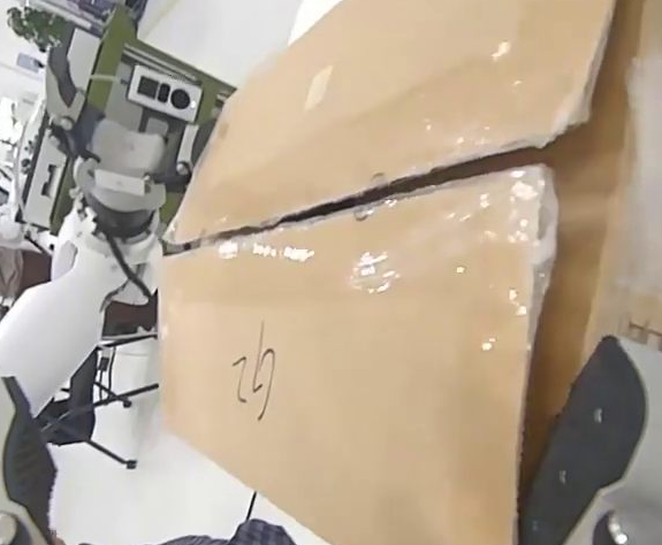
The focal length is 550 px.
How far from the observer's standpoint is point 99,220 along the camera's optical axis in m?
0.466

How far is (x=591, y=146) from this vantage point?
0.136m

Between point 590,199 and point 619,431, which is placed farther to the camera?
point 590,199

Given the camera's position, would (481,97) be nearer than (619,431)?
No

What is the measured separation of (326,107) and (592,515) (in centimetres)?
19.8

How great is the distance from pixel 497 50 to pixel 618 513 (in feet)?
0.417

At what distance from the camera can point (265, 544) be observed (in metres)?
0.852

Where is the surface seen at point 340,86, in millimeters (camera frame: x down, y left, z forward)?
(-75, -3, 233)

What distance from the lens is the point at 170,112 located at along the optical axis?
49.8 cm

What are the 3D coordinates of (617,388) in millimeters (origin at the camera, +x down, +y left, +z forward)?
(19, -47, 88)

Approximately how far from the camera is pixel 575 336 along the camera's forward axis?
0.125 metres

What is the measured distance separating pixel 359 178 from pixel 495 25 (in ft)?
0.201

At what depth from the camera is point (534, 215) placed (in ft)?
0.432

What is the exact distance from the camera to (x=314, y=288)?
8.08 inches

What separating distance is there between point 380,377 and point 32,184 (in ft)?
5.961

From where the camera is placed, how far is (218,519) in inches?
75.32

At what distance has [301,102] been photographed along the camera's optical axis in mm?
263

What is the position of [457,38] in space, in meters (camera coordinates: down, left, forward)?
(-0.071, -0.038, 0.175)

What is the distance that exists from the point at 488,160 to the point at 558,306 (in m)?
0.046

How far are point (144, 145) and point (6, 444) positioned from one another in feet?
1.247
